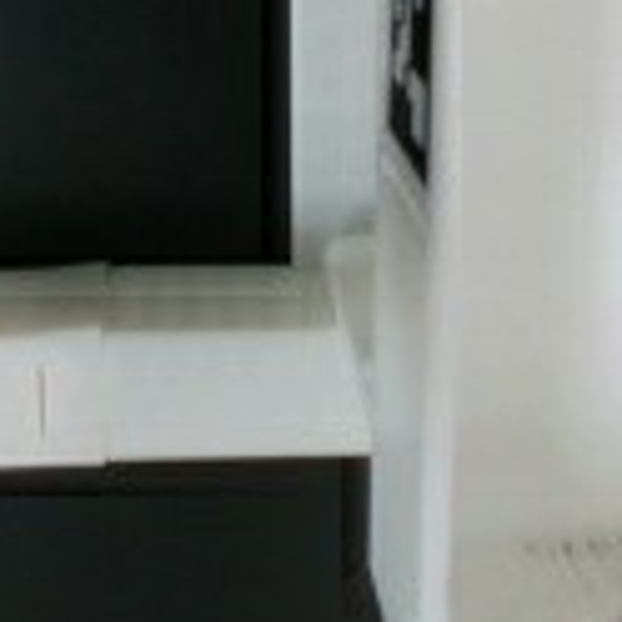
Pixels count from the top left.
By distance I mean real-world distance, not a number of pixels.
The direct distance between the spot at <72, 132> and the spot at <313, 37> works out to 6.8 cm.
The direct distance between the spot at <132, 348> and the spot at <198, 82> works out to 4.7 cm.
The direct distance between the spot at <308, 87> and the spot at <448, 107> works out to 12.2 cm.
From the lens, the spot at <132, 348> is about 19.7 cm away.
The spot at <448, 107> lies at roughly 10.2 cm from the camera.
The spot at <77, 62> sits 20.9 cm from the camera.
